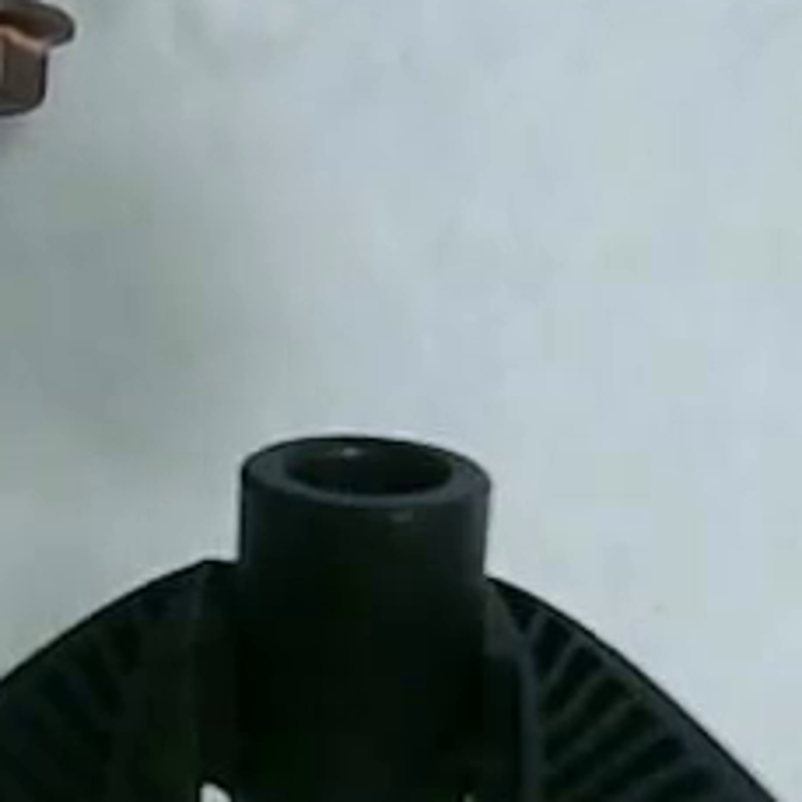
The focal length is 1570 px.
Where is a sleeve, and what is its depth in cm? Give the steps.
Pixel: (355, 677)
Endpoints: (239, 693), (487, 701)
Apparent span = √((487 - 239)² + (701 - 693)²) = 248 px
Physical span ≈ 2.0 cm
Distance = focal length × physical span / apparent span = 1570 × 2.0 / 248 = 12.7 cm
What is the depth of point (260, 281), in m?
0.164
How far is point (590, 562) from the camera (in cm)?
16.7
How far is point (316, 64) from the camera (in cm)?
16.2
